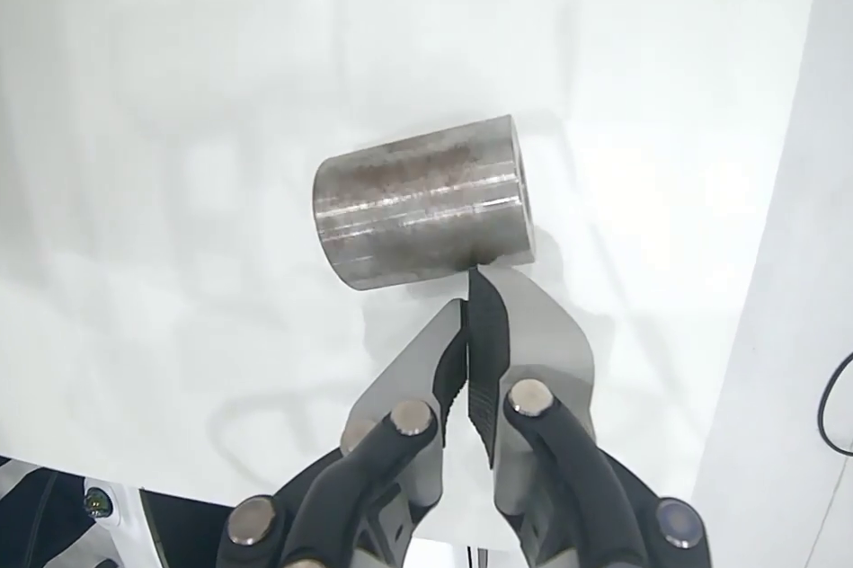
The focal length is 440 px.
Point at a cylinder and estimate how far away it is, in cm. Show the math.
Pixel: (427, 207)
Edges: (316, 224), (525, 187)
Apparent size = √((525 - 316)² + (224 - 187)²) = 212 px
Real size ≈ 6.0 cm
Distance from the camera = focal length · real size / apparent size = 440 · 6.0 / 212 = 12.5 cm
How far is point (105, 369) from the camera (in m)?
0.181
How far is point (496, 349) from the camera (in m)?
0.098
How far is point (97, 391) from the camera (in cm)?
18.5
